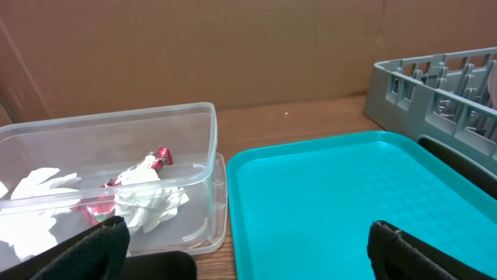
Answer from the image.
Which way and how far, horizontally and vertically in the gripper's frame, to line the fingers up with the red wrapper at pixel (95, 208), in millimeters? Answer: Shift 153 mm to the left and 100 mm down.
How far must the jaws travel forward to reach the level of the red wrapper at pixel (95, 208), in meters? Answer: Around 0.125 m forward.
